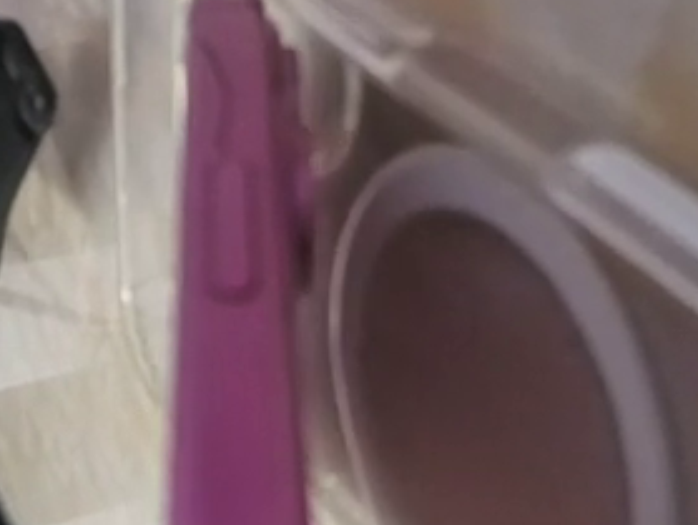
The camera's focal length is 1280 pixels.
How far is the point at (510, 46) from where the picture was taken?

110mm.

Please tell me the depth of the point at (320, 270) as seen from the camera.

151mm.

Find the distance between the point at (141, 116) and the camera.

204mm.

